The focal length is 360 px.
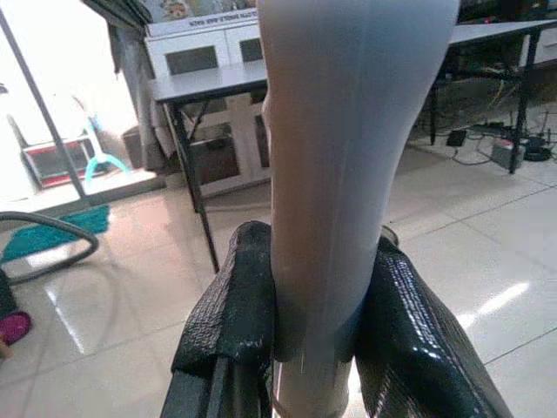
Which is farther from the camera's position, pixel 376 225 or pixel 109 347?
pixel 109 347

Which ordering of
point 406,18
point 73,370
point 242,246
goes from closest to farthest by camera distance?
point 406,18 → point 242,246 → point 73,370

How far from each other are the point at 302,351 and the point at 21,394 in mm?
1173

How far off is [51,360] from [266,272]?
1202 mm

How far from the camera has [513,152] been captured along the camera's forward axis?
1.492 meters

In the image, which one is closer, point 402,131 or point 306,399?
point 402,131

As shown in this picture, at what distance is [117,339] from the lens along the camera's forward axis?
1.022 metres

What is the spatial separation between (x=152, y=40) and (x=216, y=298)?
1.552 m

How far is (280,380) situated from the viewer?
83 millimetres

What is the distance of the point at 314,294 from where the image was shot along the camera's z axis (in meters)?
0.063

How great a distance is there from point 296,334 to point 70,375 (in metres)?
1.121

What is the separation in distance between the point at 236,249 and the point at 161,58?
1.538 m

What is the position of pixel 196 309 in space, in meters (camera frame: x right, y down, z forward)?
(-0.015, 0.018, 0.063)

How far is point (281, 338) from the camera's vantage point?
0.241 feet

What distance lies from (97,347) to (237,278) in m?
1.147

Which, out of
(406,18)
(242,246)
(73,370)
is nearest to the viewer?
(406,18)

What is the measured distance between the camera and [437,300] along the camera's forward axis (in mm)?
65

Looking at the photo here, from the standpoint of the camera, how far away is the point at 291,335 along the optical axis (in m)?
0.071

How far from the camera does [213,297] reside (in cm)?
6.3

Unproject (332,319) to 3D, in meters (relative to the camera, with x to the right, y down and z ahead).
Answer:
(0.009, 0.020, 0.066)

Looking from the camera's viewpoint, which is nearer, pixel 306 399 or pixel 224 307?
pixel 224 307

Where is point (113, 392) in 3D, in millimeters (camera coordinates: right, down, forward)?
(-420, 456, 882)

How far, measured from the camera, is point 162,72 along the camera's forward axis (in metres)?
1.427
